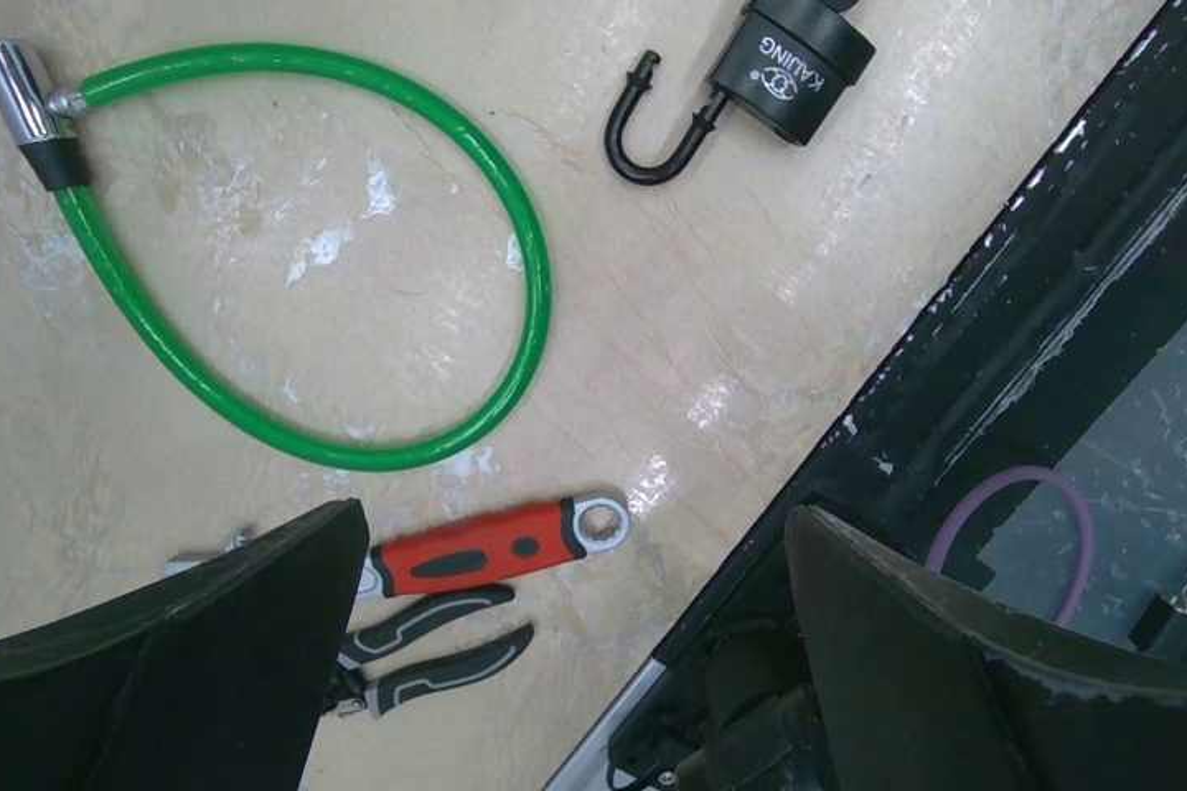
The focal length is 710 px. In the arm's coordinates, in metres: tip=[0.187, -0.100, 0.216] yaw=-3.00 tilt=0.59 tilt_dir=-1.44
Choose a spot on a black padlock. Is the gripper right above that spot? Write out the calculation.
Black padlock: at (797, 53)
Where the gripper would land: (587, 344)
Gap right in the image ≈ 0.086 m
Gap up in the image ≈ 0.127 m
Image right, in the arm's axes = (cos(yaw), sin(yaw)) = (cos(-3.00), sin(-3.00)) = (-0.990, -0.141)
Image up, in the arm's axes = (-sin(yaw), cos(yaw)) = (0.141, -0.990)
Move = gap right × image right + gap up × image up = 0.086 × (-0.990, -0.141) + 0.127 × (0.141, -0.990) = (-0.067, -0.138) m
New position = tip + move = (0.187, -0.100) + (-0.067, -0.138) = (0.120, -0.238) m
Distance to move = √((-0.067)² + (-0.138)²) = 0.153 m
Lined up (within 0.02 m)? 0.153 ≥ 0.02, so no
